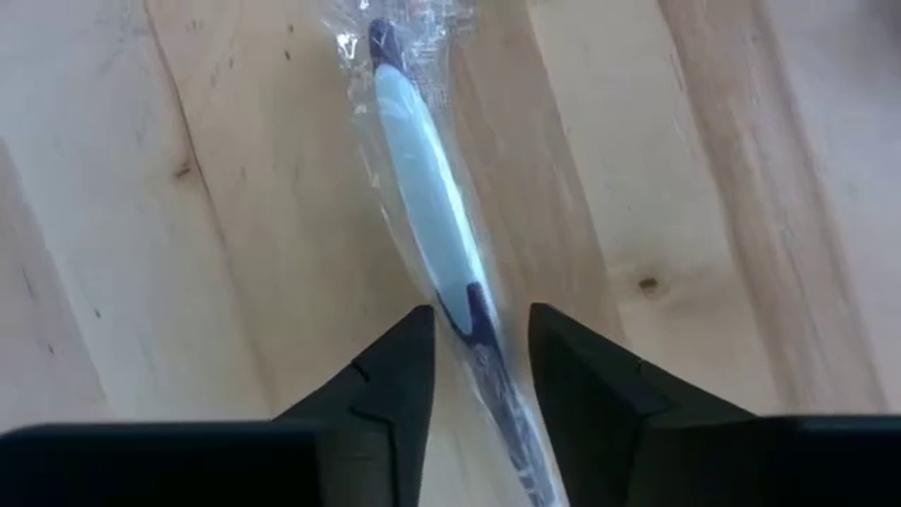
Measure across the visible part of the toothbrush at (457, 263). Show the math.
Real size ≈ 1.2 cm
Opposite edges: (428, 273), (480, 256)
Size in the image = √((480 − 428)² + (273 − 256)²) = 55 px
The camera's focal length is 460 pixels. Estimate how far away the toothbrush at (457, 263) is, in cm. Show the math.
Depth = focal length × real size ÷ size in the image = 460 × 1.2 ÷ 55 = 10.0 cm
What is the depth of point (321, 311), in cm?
11.5
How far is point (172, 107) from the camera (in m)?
0.111
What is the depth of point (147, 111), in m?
0.111
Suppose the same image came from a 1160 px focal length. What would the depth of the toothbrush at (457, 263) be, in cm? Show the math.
Depth = focal length × real size ÷ size in the image = 1160 × 1.2 ÷ 55 = 25.3 cm
